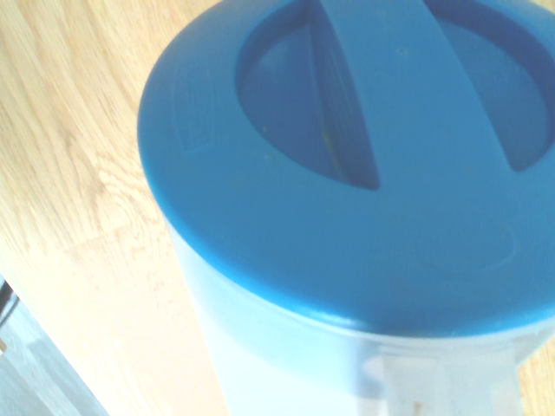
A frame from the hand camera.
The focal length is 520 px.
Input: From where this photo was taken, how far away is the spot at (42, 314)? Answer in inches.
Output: Around 15.8 inches.
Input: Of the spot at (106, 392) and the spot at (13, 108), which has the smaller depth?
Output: The spot at (13, 108).
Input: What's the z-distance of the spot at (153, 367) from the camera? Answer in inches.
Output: The spot at (153, 367) sits about 17.2 inches away.
